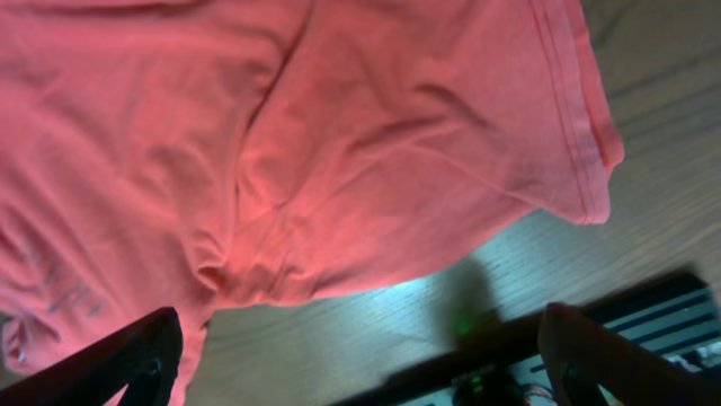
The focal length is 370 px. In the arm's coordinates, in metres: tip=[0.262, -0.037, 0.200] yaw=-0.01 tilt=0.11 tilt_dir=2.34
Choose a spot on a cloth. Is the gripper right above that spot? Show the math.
Cloth: pixel (272, 151)
Where the gripper would land: (380, 155)
Offset right in the picture ≈ -0.089 m
Offset up in the picture ≈ 0.001 m
Picture right, in the arm's axes = (cos(yaw), sin(yaw)) = (cos(-0.01), sin(-0.01)) = (1.000, -0.010)
Picture up, in the arm's axes = (-sin(yaw), cos(yaw)) = (0.010, 1.000)
Move = offset right × picture right + offset up × picture up = -0.089 × (1.000, -0.010) + 0.001 × (0.010, 1.000) = (-0.089, 0.002) m
Target = tip + move = (0.262, -0.037) + (-0.089, 0.002) = (0.173, -0.035) m
Distance to move = √((-0.089)² + 0.002²) = 0.089 m
Lined up (within 0.02 m)? 0.089 ≥ 0.02, so no
